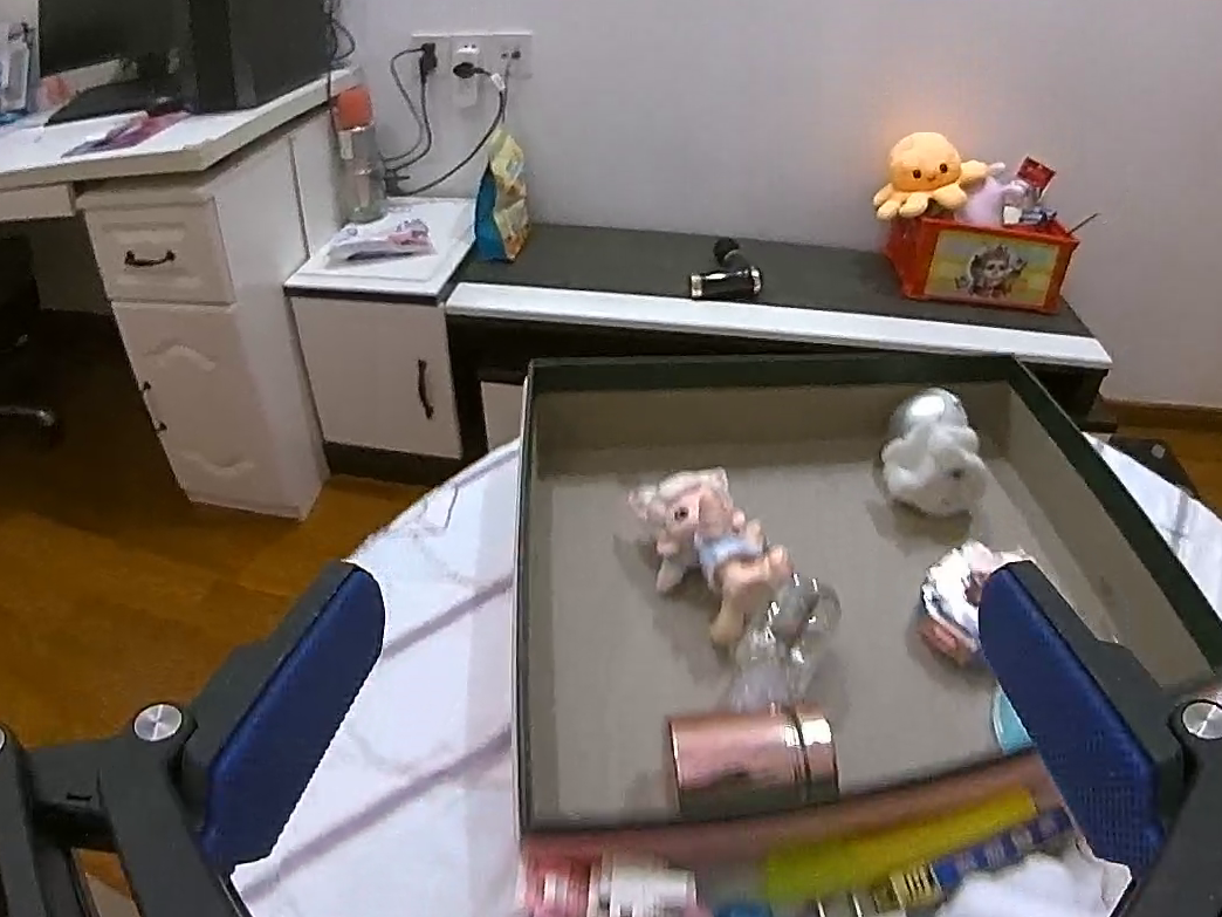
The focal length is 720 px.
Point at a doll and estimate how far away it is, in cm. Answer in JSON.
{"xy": [694, 521], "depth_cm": 29.5}
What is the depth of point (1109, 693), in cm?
6.9
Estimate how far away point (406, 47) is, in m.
1.255
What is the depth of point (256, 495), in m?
1.187
